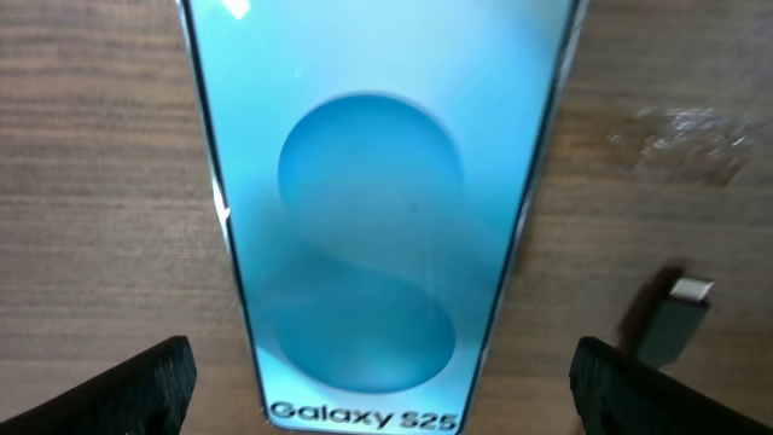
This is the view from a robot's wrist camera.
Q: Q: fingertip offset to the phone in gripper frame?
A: 0.0 inches to the left, 2.3 inches up, 0.3 inches forward
